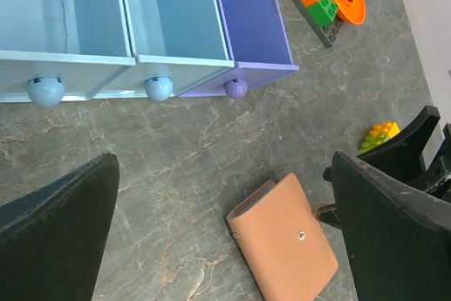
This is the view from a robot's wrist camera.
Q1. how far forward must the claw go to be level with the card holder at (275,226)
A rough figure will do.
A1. The card holder at (275,226) is 0.05 m ahead.

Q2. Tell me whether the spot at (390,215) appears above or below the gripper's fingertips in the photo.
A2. The spot at (390,215) appears below the gripper's fingertips in the photo.

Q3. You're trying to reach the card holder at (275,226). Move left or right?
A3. Right, I think.

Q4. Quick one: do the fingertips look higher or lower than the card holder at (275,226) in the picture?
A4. The fingertips are higher in the picture.

